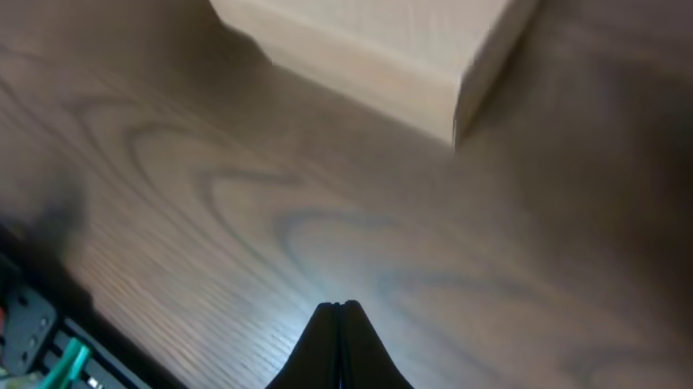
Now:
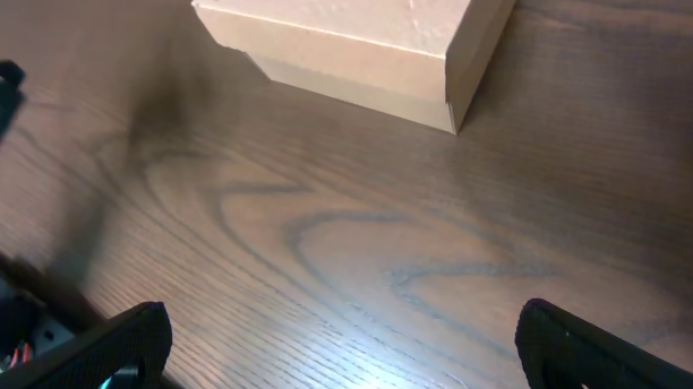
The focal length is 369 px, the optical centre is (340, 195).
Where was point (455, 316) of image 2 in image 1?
[433, 323]
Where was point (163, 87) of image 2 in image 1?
[158, 55]
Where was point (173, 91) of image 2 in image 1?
[168, 60]
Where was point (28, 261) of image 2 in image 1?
[1, 221]
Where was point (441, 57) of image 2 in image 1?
[455, 82]
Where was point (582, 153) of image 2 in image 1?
[572, 182]
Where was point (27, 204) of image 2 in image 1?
[2, 160]
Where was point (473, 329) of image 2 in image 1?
[449, 338]
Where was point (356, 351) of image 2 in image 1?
hidden
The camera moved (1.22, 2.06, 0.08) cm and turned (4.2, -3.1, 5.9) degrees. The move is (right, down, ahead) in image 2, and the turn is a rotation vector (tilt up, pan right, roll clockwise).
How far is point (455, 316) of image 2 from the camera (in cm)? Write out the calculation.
Match in image 1: (433, 323)
Lens distortion: small
With the camera's turn undone = (433, 323) rotated by (-4.2, 3.1, -5.9) degrees = (472, 345)
Shift in y = 345 - 316 = 29 px
Pixels from centre = 345 - 195 = 150 px
Depth = (focal length × move down - pixels from centre × move ahead) / shift = (369 × 2.06 - 150 × 0.08) / 29 = (760.14 - 12) / 29 = 748.14 / 29 = 25.8 cm
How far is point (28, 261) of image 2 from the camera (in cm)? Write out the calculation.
Match in image 1: (1, 221)
Lens distortion: small
With the camera's turn undone = (1, 221) rotated by (-4.2, 3.1, -5.9) degrees = (38, 279)
Shift in y = 279 - 261 = 18 px
Pixels from centre = 279 - 195 = 84 px
Depth = (focal length × move down - pixels from centre × move ahead) / shift = (369 × 2.06 - 84 × 0.08) / 18 = (760.14 - 6.72) / 18 = 753.42 / 18 = 41.9 cm
